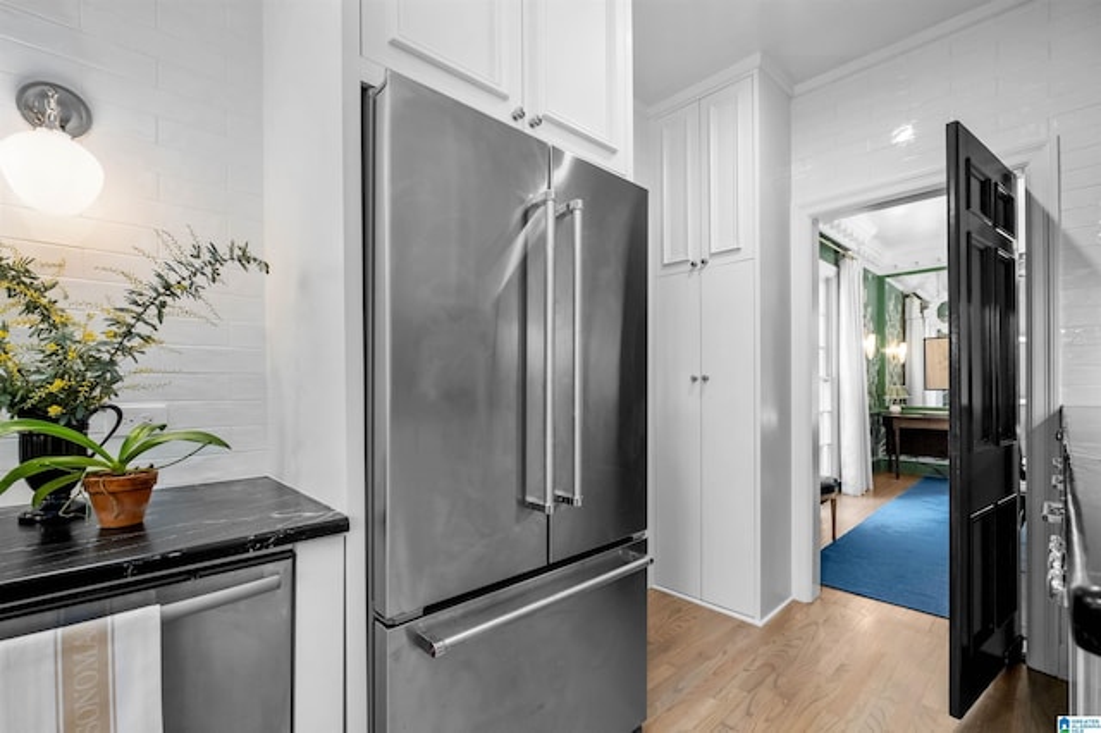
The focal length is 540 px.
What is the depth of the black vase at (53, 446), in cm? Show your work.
Opposite edges: (119, 406), (19, 522)
Physical size: about 33.2 cm
Apparent size = sqrt((119 - 19)^2 + (522 - 406)^2) = 153 px
Distance from the camera = focal length * physical size / apparent size = 540 * 33.2 / 153 = 117.2 cm
